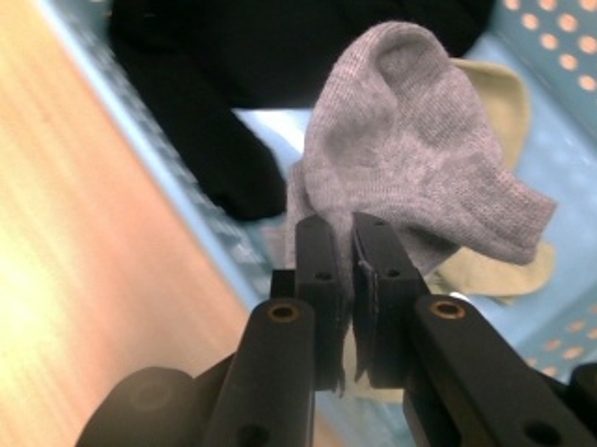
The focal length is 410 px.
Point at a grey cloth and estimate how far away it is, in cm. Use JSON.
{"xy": [402, 161], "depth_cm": 14.6}
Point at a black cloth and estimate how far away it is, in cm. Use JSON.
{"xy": [215, 56], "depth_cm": 23.9}
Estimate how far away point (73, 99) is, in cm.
25.1
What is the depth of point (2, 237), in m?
0.240
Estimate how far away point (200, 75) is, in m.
0.231
